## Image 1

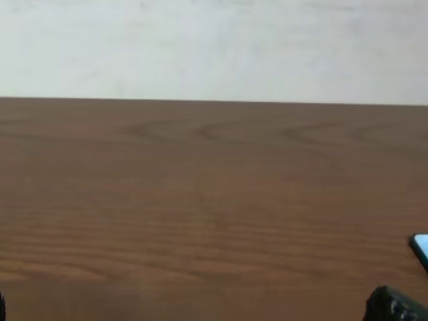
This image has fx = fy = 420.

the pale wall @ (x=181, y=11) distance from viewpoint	55.0 cm
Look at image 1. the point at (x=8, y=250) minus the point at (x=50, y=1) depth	-20.0 cm
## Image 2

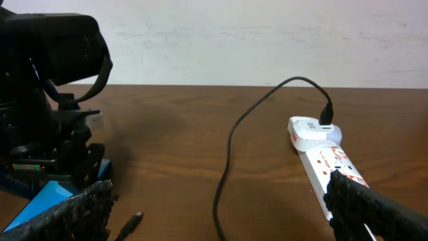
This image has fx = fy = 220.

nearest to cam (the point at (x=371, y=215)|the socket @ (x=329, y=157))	The point at (x=371, y=215)
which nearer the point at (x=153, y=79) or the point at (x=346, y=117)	The point at (x=346, y=117)
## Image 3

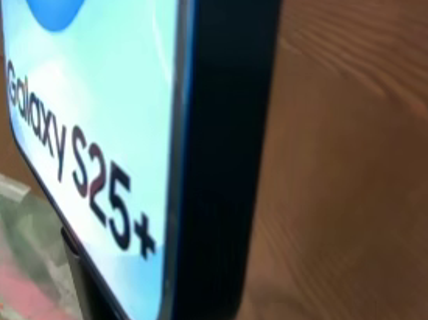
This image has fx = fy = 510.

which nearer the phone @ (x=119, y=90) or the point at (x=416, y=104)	The phone @ (x=119, y=90)
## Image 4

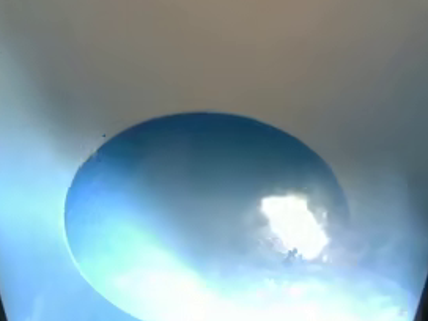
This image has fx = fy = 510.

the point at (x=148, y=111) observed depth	6.8 cm
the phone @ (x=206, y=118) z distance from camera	6.8 cm
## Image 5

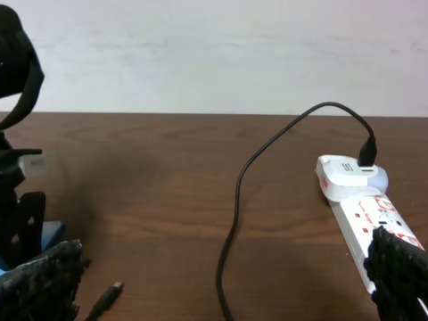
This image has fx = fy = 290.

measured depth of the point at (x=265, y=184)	39.9 cm
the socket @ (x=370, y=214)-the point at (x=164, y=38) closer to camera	The socket @ (x=370, y=214)
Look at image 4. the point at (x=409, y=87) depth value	6.5 cm
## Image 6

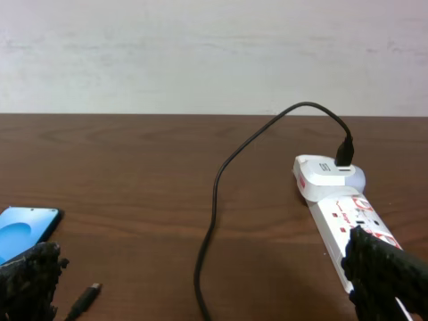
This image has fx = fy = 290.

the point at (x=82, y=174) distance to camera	41.5 cm
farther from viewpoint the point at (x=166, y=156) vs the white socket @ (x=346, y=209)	The point at (x=166, y=156)
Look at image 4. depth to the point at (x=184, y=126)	6.9 cm
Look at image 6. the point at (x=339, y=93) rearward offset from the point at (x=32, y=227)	27.1 cm
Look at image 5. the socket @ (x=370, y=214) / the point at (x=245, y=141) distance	25.1 cm
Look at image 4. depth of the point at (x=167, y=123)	6.9 cm
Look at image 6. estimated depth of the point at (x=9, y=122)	56.6 cm
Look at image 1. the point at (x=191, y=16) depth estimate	55.4 cm
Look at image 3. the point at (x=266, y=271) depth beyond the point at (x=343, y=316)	8.4 cm
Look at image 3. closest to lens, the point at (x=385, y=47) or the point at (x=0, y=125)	The point at (x=385, y=47)
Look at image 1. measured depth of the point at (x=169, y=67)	58.7 cm
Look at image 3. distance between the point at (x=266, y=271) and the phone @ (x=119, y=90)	49.0 cm
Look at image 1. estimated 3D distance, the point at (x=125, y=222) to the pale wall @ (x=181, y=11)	31.3 cm
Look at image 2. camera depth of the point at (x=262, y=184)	30.7 cm
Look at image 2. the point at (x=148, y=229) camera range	25.2 cm
